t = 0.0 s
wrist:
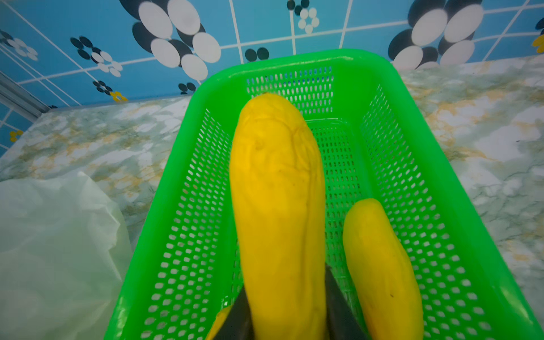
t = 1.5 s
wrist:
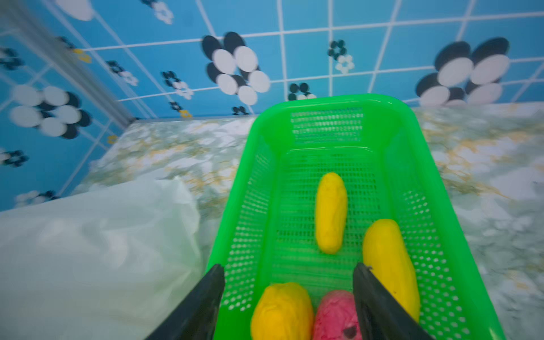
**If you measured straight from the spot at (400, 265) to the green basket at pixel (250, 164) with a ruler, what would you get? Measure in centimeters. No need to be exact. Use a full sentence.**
The distance from the spot at (400, 265) to the green basket at pixel (250, 164) is 23cm.

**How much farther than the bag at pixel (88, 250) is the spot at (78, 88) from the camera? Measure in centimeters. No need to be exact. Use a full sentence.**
The range offset of the spot at (78, 88) beyond the bag at pixel (88, 250) is 36cm.

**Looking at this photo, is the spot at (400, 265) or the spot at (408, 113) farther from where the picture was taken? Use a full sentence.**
When the spot at (400, 265) and the spot at (408, 113) are compared by camera distance, the farther is the spot at (408, 113).

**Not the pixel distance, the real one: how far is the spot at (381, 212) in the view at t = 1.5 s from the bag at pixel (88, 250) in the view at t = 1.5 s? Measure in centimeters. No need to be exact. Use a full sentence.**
The spot at (381, 212) in the view at t = 1.5 s and the bag at pixel (88, 250) in the view at t = 1.5 s sit about 37cm from each other.

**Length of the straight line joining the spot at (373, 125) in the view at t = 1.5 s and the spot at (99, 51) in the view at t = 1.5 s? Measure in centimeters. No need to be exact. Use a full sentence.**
The spot at (373, 125) in the view at t = 1.5 s and the spot at (99, 51) in the view at t = 1.5 s sit about 70cm from each other.

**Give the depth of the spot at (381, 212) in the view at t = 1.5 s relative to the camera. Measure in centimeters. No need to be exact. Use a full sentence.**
The spot at (381, 212) in the view at t = 1.5 s appears at a camera distance of 31cm.

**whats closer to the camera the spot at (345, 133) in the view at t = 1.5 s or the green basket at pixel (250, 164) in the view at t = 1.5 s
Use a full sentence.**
For the spot at (345, 133) in the view at t = 1.5 s versus the green basket at pixel (250, 164) in the view at t = 1.5 s, closer to the camera is the green basket at pixel (250, 164) in the view at t = 1.5 s.

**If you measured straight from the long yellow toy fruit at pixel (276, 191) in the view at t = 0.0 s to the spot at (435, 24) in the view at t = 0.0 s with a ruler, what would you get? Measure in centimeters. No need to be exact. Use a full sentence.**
The estimated distance from the spot at (435, 24) in the view at t = 0.0 s to the long yellow toy fruit at pixel (276, 191) in the view at t = 0.0 s is 45cm.

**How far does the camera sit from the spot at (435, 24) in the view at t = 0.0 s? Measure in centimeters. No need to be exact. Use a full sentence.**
The z-distance from the camera to the spot at (435, 24) in the view at t = 0.0 s is 34cm.

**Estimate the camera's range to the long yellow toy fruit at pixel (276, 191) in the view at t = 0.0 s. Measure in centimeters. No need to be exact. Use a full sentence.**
The z-distance from the camera to the long yellow toy fruit at pixel (276, 191) in the view at t = 0.0 s is 7cm.

